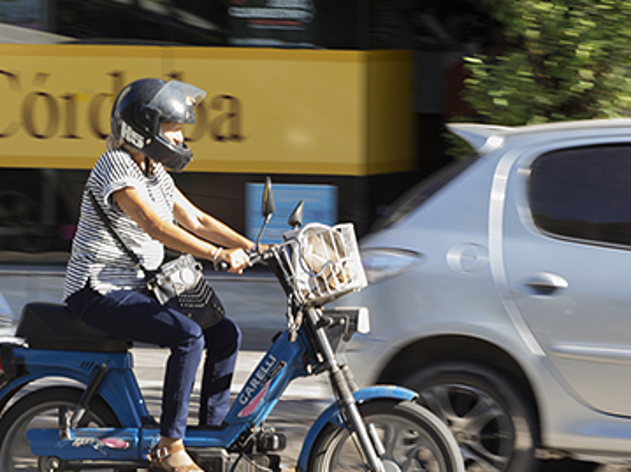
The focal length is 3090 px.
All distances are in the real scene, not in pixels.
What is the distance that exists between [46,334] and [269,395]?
915 millimetres

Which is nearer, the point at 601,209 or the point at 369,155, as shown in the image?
the point at 601,209

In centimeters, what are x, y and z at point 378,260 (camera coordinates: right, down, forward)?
(26, 10, 1275)

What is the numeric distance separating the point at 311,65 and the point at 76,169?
6.17ft

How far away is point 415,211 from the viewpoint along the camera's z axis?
12.8 metres

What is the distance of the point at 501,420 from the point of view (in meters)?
12.4

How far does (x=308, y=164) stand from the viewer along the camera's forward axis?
22.4 meters

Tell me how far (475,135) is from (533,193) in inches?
23.9

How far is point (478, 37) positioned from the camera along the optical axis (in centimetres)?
2307

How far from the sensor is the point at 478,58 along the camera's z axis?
1783cm

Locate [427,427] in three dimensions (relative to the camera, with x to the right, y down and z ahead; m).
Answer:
(0.39, 0.67, 10.82)

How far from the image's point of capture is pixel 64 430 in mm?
11416

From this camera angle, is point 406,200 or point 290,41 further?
point 290,41

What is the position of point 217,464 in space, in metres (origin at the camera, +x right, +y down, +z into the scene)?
(-0.35, 0.82, 11.03)

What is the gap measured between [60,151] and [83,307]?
1134 centimetres

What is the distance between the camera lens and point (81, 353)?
37.4 ft

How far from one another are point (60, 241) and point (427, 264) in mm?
10579

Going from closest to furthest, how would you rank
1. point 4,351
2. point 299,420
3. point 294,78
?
point 4,351
point 299,420
point 294,78

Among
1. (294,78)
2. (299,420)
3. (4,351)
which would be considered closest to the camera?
(4,351)

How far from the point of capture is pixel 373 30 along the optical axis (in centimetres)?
2240

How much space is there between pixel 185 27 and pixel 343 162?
151 cm

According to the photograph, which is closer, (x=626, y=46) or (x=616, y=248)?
(x=616, y=248)

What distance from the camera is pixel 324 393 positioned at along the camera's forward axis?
17.1 m
